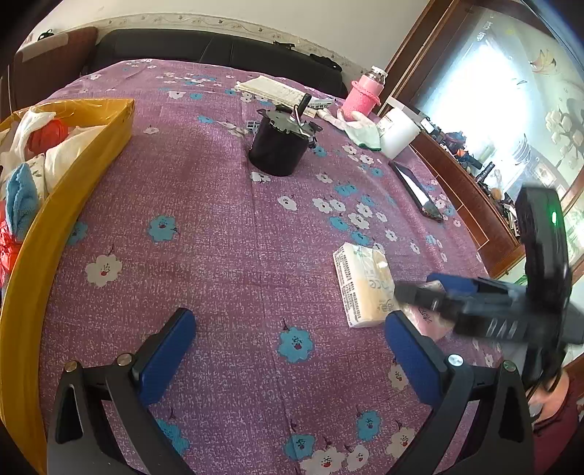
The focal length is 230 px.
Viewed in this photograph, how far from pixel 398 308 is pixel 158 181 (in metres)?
0.222

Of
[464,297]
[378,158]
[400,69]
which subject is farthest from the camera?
[400,69]

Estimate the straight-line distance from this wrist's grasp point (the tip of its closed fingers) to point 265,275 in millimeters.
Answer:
30

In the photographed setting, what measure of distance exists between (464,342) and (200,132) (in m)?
0.403

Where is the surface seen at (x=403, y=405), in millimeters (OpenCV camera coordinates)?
(85, 120, 122)

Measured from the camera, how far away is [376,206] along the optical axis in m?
0.281

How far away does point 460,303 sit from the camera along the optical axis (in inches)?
4.04

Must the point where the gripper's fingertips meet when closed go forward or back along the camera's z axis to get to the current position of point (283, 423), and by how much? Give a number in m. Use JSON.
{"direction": "back", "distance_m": 0.037}

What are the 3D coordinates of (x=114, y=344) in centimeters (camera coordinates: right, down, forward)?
(-9.2, 5.1, 8.2)

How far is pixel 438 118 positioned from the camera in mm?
1115

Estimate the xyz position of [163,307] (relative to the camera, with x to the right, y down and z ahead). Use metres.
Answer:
(-0.071, 0.034, 0.108)

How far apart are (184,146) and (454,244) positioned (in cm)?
45.8

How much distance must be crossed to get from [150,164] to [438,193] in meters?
0.533

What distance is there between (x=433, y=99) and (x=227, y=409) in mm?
1864

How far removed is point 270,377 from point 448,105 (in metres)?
1.759

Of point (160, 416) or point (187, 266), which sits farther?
point (187, 266)

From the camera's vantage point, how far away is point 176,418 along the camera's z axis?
7.5 cm

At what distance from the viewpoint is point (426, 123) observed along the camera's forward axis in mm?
961

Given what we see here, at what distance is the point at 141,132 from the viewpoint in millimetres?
187

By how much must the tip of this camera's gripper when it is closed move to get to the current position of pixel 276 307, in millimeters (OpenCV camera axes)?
(-9, 4, 8)

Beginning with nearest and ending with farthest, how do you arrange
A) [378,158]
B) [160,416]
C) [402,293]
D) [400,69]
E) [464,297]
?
[160,416] < [464,297] < [402,293] < [378,158] < [400,69]

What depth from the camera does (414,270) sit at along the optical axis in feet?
0.748

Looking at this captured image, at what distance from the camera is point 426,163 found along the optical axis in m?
0.949

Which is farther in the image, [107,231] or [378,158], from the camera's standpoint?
[378,158]

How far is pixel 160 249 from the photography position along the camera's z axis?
0.416 feet

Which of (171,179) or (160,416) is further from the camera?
(171,179)

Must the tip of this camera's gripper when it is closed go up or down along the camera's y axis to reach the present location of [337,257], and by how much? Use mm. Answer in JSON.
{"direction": "up", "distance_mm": 25}
